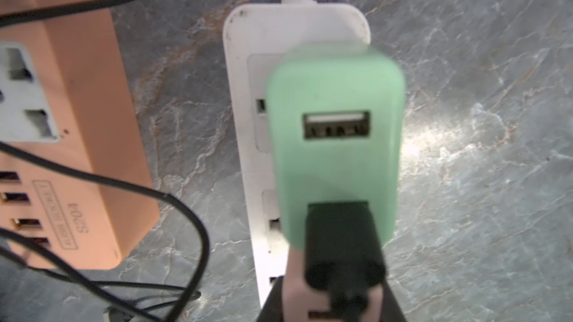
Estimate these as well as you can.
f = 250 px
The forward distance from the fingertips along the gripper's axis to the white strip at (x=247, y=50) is 0.026m.
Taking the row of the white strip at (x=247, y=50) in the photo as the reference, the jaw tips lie below it.
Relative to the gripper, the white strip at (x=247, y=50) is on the left.
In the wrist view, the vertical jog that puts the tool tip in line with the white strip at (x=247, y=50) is 0.076m up.
